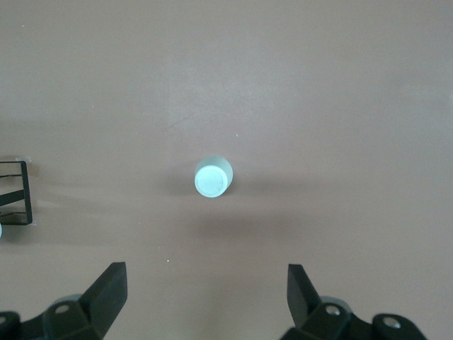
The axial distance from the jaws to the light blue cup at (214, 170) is 11.8 inches.
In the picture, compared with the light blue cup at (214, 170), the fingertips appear lower.
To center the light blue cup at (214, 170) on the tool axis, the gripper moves 0.3 inches to the left and 1.0 inches up.
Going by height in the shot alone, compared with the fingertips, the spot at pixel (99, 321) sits lower.
